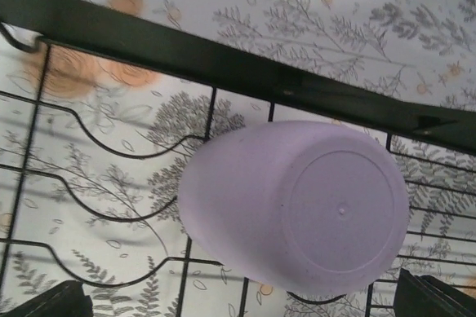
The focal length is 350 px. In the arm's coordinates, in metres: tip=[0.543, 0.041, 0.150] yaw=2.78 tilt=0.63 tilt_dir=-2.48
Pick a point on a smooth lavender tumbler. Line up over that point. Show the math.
Smooth lavender tumbler: pixel (294, 199)
Spot straight below the gripper: (179, 245)
Offset right in the picture ≈ 0.014 m
Offset up in the picture ≈ 0.027 m
Picture right, in the arm's axes = (cos(yaw), sin(yaw)) = (cos(2.78), sin(2.78)) = (-0.935, 0.354)
Picture up, in the arm's axes = (-sin(yaw), cos(yaw)) = (-0.354, -0.935)
Move = offset right * picture right + offset up * picture up = 0.014 * (-0.935, 0.354) + 0.027 * (-0.354, -0.935) = (-0.023, -0.020) m
Goal = tip + move = (0.543, 0.041) + (-0.023, -0.020) = (0.520, 0.021) m
Length of the move = sqrt((-0.023)^2 + (-0.020)^2) = 0.030 m
Lined up before moving (within 0.02 m)? 0.030 >= 0.02, so no
